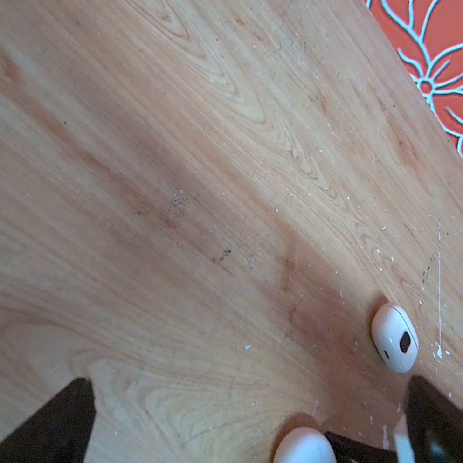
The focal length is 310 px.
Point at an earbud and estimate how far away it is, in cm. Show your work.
Position in the image: (393, 332)
Edge pixels: (376, 347), (414, 329)
Apparent span = sqrt((414 - 376)**2 + (347 - 329)**2) = 42 px
Real span ~ 4.1 cm
Depth = focal length * real span / apparent span = 310 * 4.1 / 42 = 30.3 cm
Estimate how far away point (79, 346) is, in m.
0.155
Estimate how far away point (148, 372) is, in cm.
17.1
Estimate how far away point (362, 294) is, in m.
0.303
